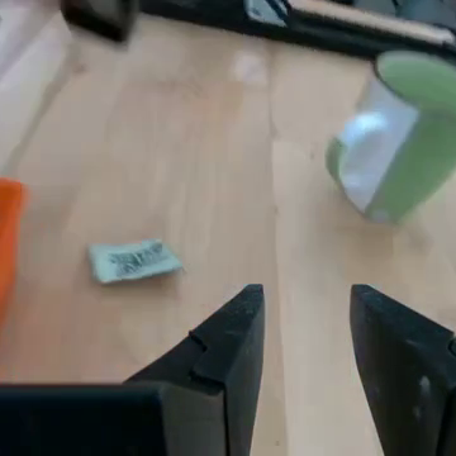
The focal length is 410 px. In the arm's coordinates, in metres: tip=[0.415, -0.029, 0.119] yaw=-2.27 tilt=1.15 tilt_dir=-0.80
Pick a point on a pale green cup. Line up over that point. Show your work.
Pale green cup: pixel (403, 145)
Where the gripper would land: (234, 451)
Error right in the image ≈ 0.090 m
Error up in the image ≈ 0.163 m
Image right, in the arm's axes = (cos(yaw), sin(yaw)) = (cos(-2.27), sin(-2.27)) = (-0.644, -0.765)
Image up, in the arm's axes = (-sin(yaw), cos(yaw)) = (0.765, -0.644)
Move = error right · image right + error up · image up = 0.090 · (-0.644, -0.765) + 0.163 · (0.765, -0.644) = (0.067, -0.174) m
Target = tip + move = (0.415, -0.029) + (0.067, -0.174) = (0.482, -0.203) m
Length of the move = √(0.067² + (-0.174)²) = 0.186 m
Lined up already (within 0.02 m)? 0.186 ≥ 0.02, so no
